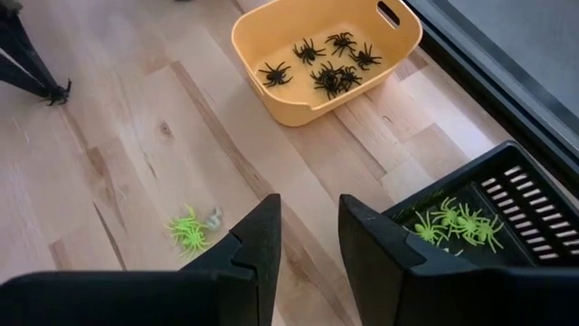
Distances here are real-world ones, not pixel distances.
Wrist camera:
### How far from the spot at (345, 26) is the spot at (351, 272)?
Estimated: 11.6 inches.

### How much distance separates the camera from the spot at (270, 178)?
The camera is 10.4 inches from the spot at (270, 178).

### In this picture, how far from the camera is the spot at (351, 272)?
Approximately 3.6 inches.

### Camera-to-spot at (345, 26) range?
The depth is 12.6 inches.

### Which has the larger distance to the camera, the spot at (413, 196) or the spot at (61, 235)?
The spot at (61, 235), by depth.

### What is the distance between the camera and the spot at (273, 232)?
Close to 3.1 inches.

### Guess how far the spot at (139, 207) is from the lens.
Approximately 10.0 inches.

